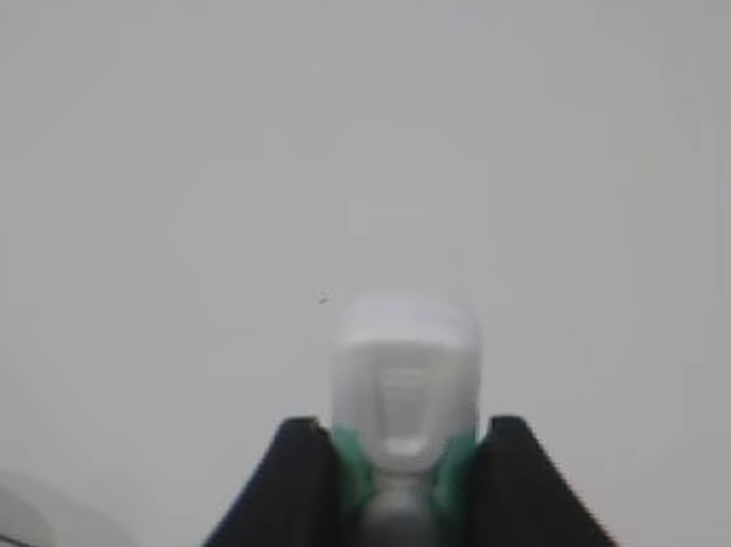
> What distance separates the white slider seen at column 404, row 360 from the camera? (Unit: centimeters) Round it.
11cm.
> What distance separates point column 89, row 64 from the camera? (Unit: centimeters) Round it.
71cm, roughly.
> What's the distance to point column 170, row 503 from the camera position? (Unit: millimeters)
413mm.
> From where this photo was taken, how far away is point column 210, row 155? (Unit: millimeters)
I'd say 604mm.
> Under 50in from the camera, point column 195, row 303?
Yes.
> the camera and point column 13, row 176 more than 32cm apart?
Yes.
